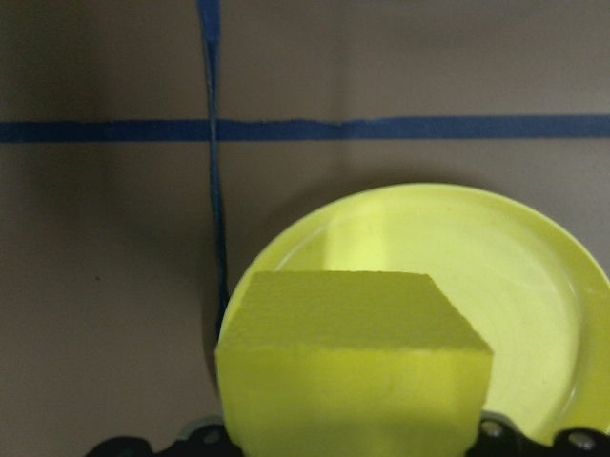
The camera is separated from the grainy foam yellow block at (353, 367) by 0.102 metres.
The straight-line distance between the glossy round plate at (533, 285) and the grainy foam yellow block at (353, 367) is 0.143 metres.
Measured from the camera, the glossy round plate at (533, 285) is 0.208 metres away.
From the viewpoint of this photo, the point at (131, 147) is 0.213 metres away.
The direct distance between the point at (175, 359) and the point at (314, 422) works out to 0.157 metres.
From the lens, the point at (314, 422) is about 0.106 metres away.
Looking through the camera, the point at (495, 128) is about 0.196 metres away.
